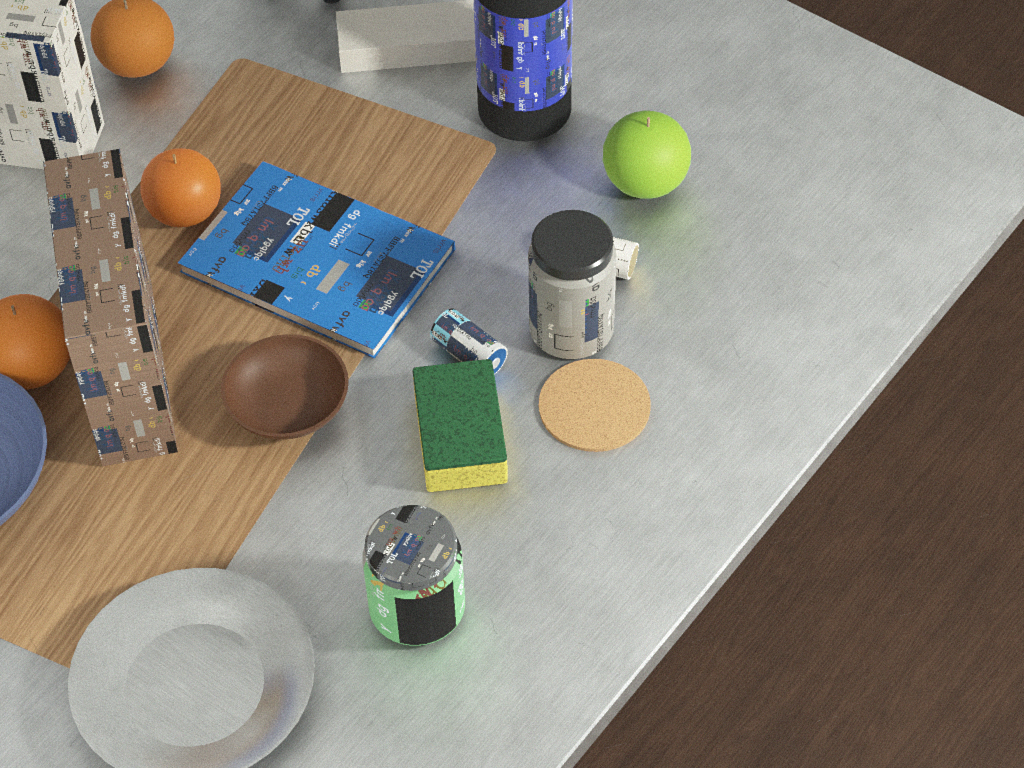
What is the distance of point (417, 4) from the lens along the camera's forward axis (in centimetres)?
207.3

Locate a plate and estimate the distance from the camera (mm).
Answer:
(191,672), 1669 mm

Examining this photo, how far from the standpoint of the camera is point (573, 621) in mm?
1696

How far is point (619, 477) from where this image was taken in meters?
1.777

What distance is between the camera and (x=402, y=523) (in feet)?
5.379

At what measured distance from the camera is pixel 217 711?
5.407 ft

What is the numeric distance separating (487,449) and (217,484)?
0.226 meters

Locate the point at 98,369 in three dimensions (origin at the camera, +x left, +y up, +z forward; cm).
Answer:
(32.3, 1.1, 169.0)

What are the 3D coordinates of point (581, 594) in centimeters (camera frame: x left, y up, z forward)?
(-5.5, -16.7, 171.1)

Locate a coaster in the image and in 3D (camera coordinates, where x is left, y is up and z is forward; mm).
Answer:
(594, 405), at (-69, -18, 1816)

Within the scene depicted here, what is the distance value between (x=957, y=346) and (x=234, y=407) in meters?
1.237

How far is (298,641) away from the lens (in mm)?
1667

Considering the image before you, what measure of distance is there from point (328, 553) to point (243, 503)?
8.7cm

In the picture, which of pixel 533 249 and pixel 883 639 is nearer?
pixel 533 249

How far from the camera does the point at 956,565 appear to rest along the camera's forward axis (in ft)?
8.378

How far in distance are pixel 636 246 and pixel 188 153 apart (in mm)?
405

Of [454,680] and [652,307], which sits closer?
[454,680]

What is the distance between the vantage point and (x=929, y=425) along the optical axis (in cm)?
267.5
